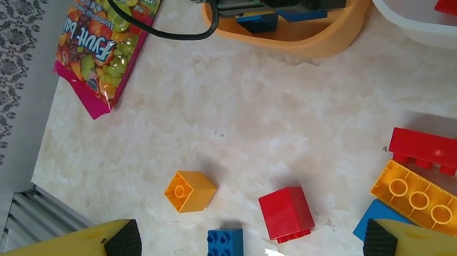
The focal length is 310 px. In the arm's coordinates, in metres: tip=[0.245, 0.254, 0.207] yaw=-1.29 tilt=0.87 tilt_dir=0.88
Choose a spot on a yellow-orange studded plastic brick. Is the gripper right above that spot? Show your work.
Yellow-orange studded plastic brick: at (418, 199)
Spot straight below the gripper: (377, 208)
Offset right in the image ≈ 0.027 m
Offset up in the image ≈ 0.007 m
Image right, in the arm's axes = (cos(yaw), sin(yaw)) = (cos(-1.29), sin(-1.29)) = (0.277, -0.961)
Image up, in the arm's axes = (-sin(yaw), cos(yaw)) = (0.961, 0.277)
Move = offset right × image right + offset up × image up = 0.027 × (0.277, -0.961) + 0.007 × (0.961, 0.277) = (0.014, -0.024) m
Target = tip + move = (0.245, 0.254) + (0.014, -0.024) = (0.259, 0.230) m
Distance to move = √(0.014² + (-0.024)²) = 0.028 m
Lined up (within 0.02 m)? 0.028 ≥ 0.02, so no
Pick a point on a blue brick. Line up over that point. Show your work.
Blue brick: at (225, 247)
Spot straight below the gripper: (377, 208)
Offset right in the image ≈ -0.150 m
Offset up in the image ≈ -0.042 m
Image right, in the arm's axes = (cos(yaw), sin(yaw)) = (cos(-1.29), sin(-1.29)) = (0.277, -0.961)
Image up, in the arm's axes = (-sin(yaw), cos(yaw)) = (0.961, 0.277)
Move = offset right × image right + offset up × image up = -0.150 × (0.277, -0.961) + (-0.042) × (0.961, 0.277) = (-0.082, 0.133) m
Target = tip + move = (0.245, 0.254) + (-0.082, 0.133) = (0.163, 0.387) m
Distance to move = √((-0.082)² + 0.133²) = 0.156 m
Lined up before the move (within 0.02 m)? 0.156 ≥ 0.02, so no
